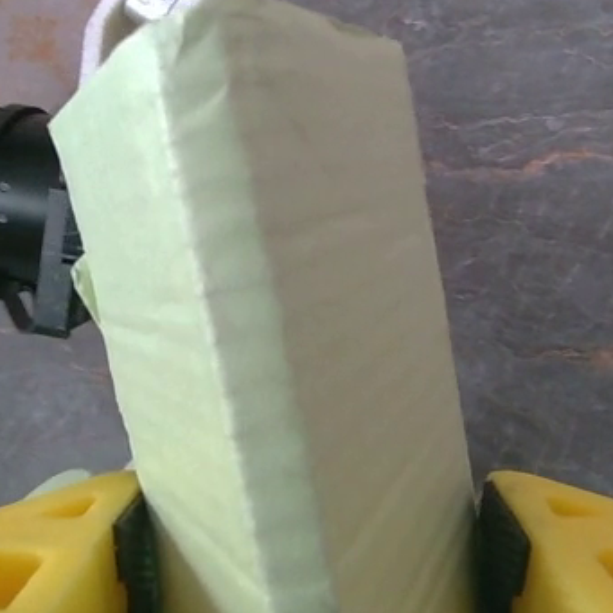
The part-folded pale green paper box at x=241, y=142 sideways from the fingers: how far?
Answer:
0.3 inches left
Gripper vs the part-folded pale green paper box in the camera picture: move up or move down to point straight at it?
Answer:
Up
